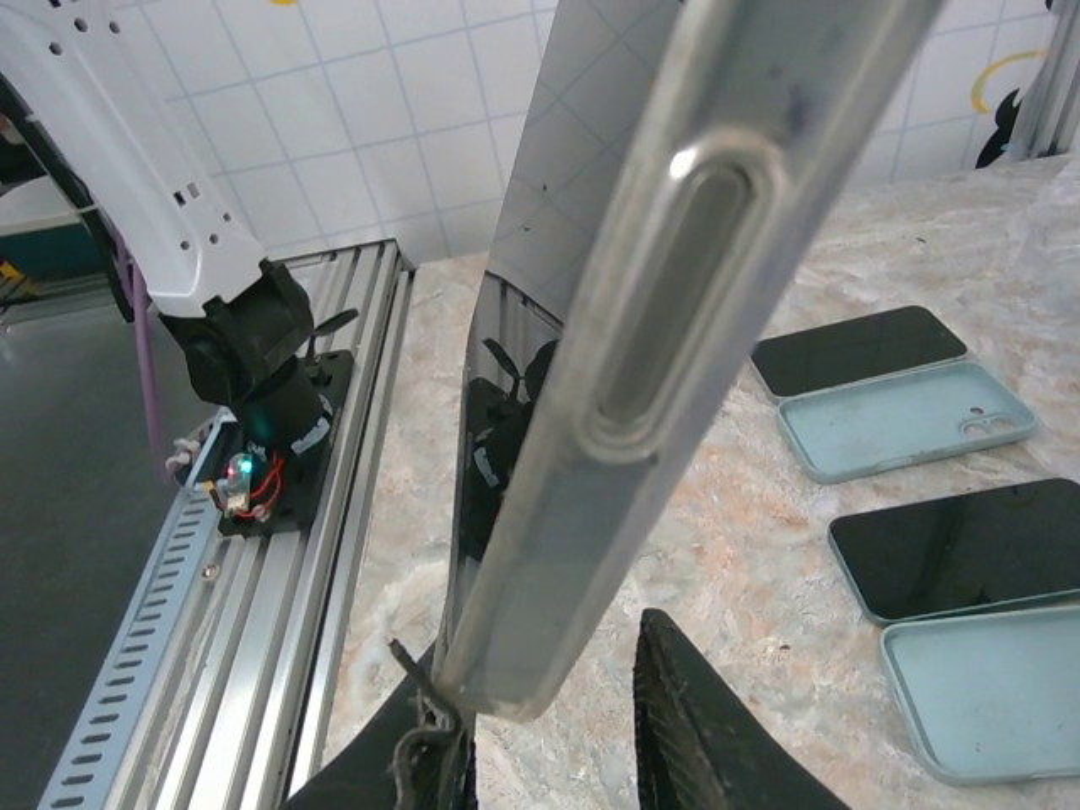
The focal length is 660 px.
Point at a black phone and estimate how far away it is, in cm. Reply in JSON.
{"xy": [984, 549], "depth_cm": 35.9}
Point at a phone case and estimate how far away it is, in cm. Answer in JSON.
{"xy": [874, 426], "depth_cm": 44.6}
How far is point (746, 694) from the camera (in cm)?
33.3
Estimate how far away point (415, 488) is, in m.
0.478
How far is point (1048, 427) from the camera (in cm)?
42.3
